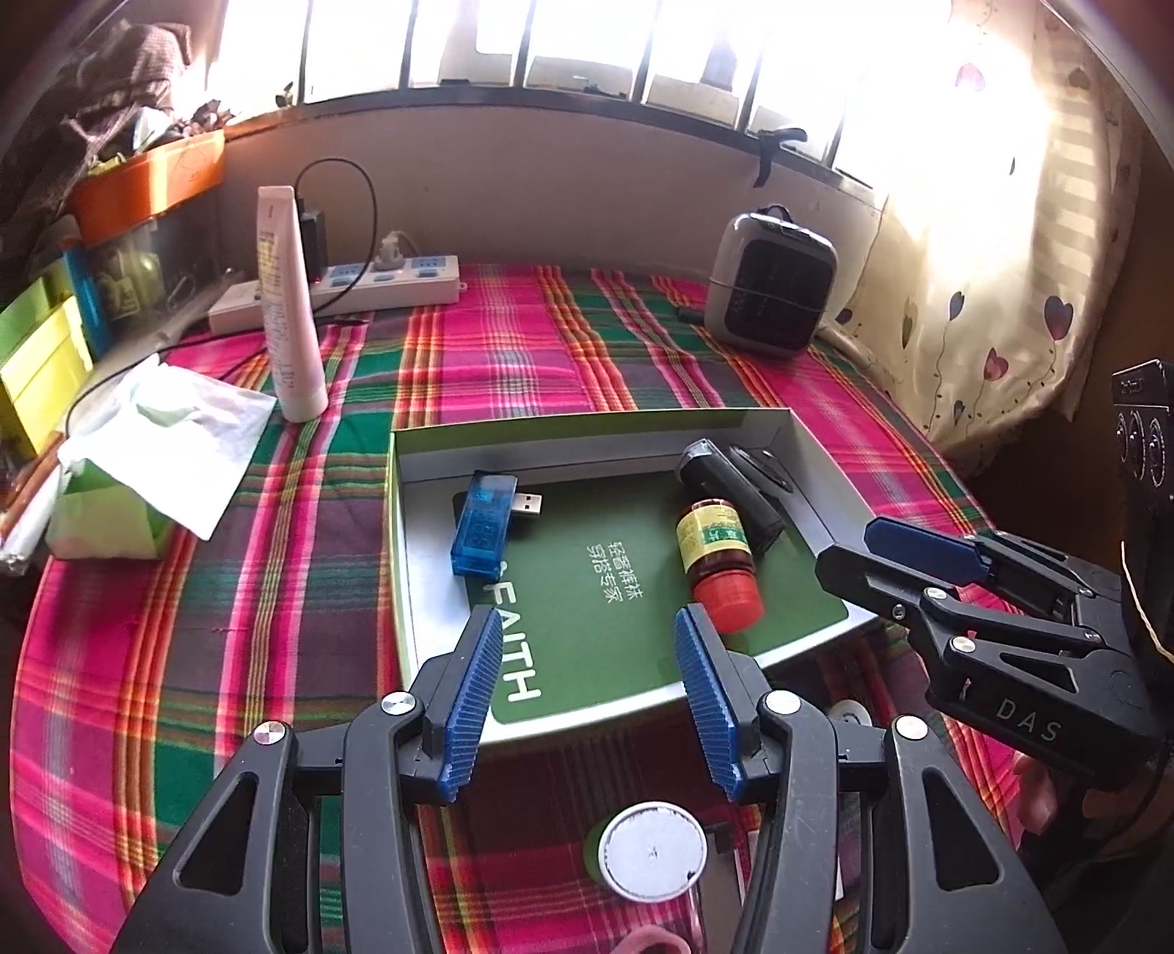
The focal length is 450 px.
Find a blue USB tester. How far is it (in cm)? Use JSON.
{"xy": [485, 521], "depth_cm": 19.7}
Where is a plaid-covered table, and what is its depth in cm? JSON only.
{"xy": [221, 661], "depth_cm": 13.9}
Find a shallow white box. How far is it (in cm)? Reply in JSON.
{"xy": [588, 429], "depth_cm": 23.5}
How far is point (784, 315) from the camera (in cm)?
37.3
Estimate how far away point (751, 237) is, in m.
0.328
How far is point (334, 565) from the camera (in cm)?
18.4
